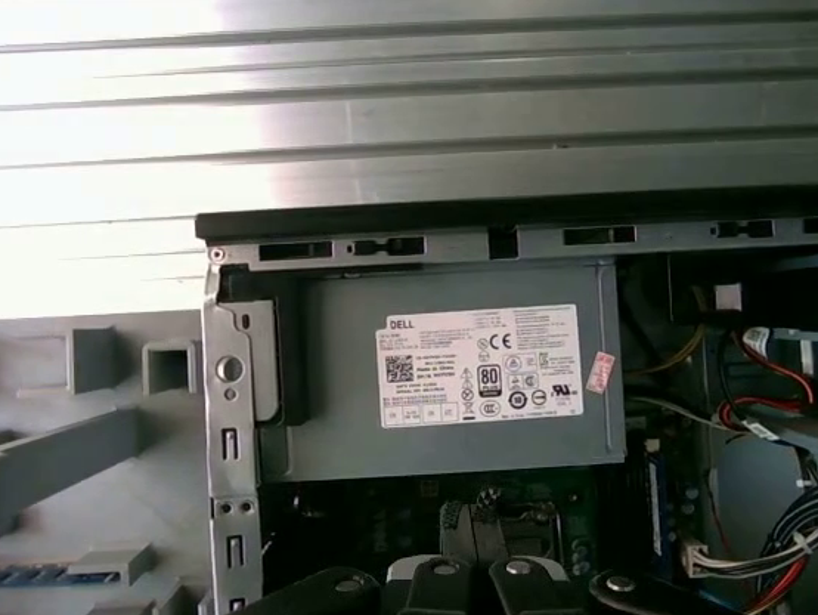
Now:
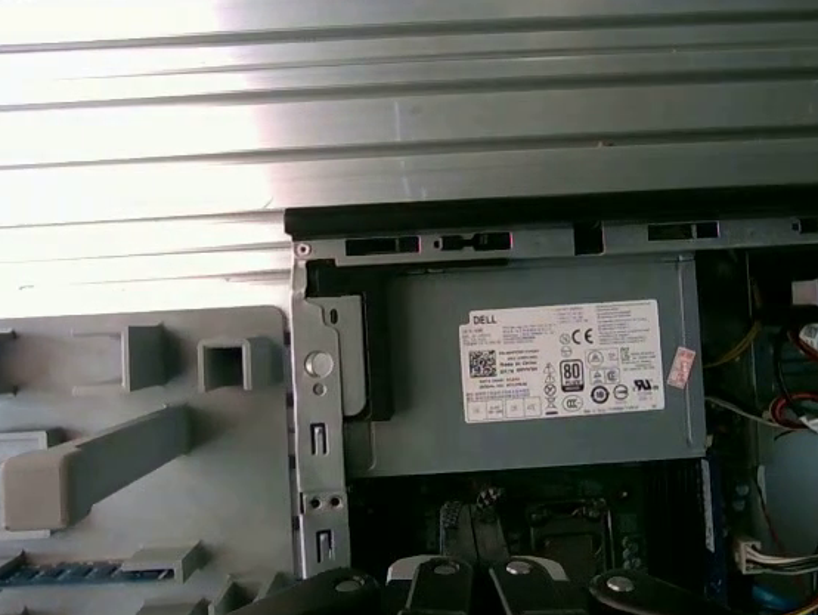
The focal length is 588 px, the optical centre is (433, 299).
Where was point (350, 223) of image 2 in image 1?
[263, 228]
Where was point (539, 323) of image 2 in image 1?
[457, 327]
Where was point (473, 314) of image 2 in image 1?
[390, 318]
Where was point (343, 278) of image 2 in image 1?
[257, 283]
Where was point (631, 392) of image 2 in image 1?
[549, 397]
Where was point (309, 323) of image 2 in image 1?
[221, 328]
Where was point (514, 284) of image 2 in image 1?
[432, 289]
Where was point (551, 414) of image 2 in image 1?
[468, 419]
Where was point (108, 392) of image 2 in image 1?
[54, 395]
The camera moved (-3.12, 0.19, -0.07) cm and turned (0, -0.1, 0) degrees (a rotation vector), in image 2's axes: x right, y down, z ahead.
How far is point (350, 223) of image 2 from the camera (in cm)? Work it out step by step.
Match in image 1: (263, 228)
Lens distortion: small
Without the rotation = (263, 228) rotated by (0, 0.1, 0) degrees = (264, 228)
Shift in x = 264 - 350 = -86 px
Pixels from centre = 264 - 433 = -169 px
Depth = (focal length × move right - pixels from centre × move ahead) / shift = (588 × (-3.12) - (-169) × (-0.07)) / (-86) = (-1834.56 - 11.83) / (-86) = -1846.39 / (-86) = 21.5 cm
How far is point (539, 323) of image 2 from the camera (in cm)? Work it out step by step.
Match in image 1: (457, 327)
Lens distortion: small
Without the rotation = (457, 327) rotated by (0, 0.1, 0) degrees = (458, 327)
Shift in x = 458 - 539 = -81 px
Pixels from centre = 458 - 433 = 25 px
Depth = (focal length × move right - pixels from centre × move ahead) / shift = (588 × (-3.12) - 25 × (-0.07)) / (-81) = (-1834.56 - (-1.75)) / (-81) = -1832.81 / (-81) = 22.6 cm
